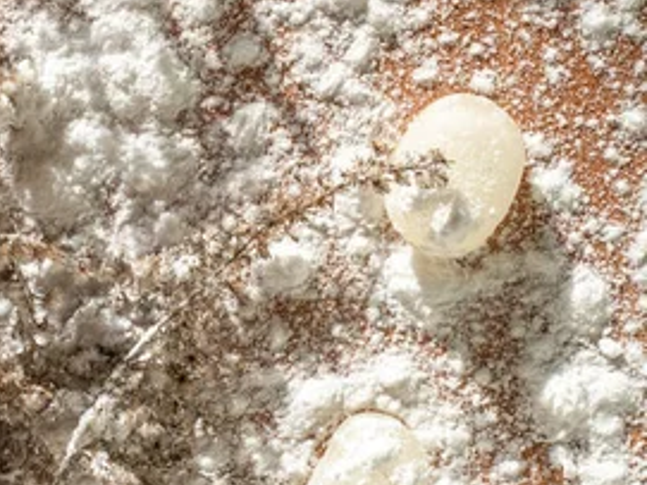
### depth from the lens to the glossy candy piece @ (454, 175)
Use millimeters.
301mm

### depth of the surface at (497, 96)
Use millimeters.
314mm

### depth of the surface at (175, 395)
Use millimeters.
311mm

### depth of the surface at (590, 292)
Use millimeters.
312mm

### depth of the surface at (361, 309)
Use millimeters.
314mm

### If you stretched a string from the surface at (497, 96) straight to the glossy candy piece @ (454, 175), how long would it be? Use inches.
0.7in

